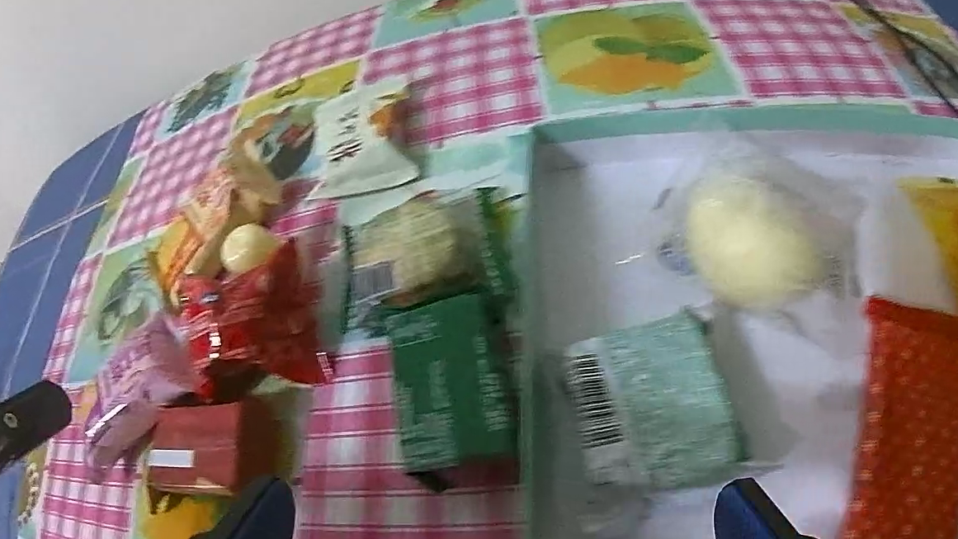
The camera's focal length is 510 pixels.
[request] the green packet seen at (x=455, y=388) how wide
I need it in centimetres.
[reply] 4.4
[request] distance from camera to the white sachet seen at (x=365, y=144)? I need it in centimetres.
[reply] 26.5
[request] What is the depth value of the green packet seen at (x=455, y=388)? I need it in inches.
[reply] 7.2
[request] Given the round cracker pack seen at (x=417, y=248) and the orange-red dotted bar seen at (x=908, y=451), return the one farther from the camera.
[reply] round cracker pack
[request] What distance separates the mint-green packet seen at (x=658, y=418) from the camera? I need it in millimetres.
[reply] 157
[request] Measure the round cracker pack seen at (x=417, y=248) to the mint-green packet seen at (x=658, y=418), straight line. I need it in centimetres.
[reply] 12.8
